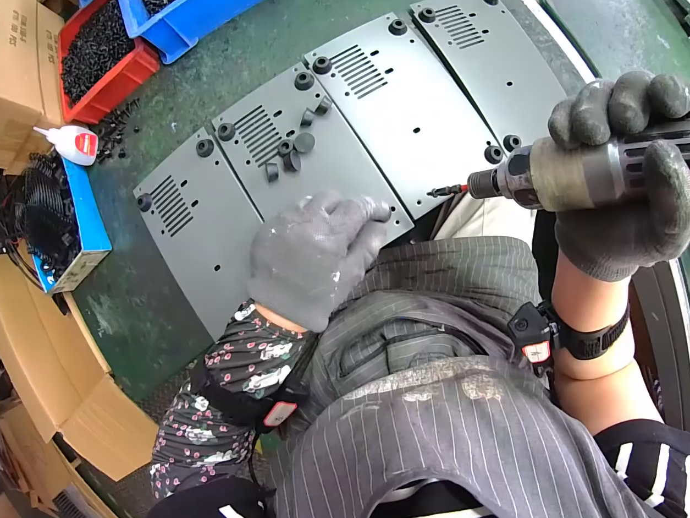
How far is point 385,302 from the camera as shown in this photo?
1.327ft

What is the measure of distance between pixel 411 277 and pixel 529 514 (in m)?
0.370

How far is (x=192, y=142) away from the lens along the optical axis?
31.4 cm

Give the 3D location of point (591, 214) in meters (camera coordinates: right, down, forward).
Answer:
(0.130, -0.025, 0.144)

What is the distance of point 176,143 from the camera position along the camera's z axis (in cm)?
32.7

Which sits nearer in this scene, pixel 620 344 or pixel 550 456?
pixel 550 456

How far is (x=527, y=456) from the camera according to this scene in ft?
0.577

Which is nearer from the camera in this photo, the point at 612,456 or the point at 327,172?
the point at 612,456

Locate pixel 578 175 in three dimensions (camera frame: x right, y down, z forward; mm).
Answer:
(110, -41, 129)

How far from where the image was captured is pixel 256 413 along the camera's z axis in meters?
0.286

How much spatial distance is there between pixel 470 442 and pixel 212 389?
0.679ft

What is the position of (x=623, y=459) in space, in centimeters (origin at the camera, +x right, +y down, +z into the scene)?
(19.6, 14.5, 14.8)

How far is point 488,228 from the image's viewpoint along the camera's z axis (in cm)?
46.5

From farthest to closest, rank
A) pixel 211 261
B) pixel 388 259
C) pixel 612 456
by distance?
1. pixel 388 259
2. pixel 211 261
3. pixel 612 456

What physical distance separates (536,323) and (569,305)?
33 millimetres

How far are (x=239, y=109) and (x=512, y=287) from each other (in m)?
0.415

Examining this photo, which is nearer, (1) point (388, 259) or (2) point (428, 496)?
(2) point (428, 496)

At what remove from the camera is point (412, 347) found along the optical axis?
0.338 metres

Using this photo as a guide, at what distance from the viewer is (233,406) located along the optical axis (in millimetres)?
261

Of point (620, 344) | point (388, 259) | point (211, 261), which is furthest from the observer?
point (388, 259)

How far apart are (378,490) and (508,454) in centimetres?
10.1

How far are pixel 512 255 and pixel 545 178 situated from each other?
1.095 ft

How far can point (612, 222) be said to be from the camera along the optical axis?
129 mm
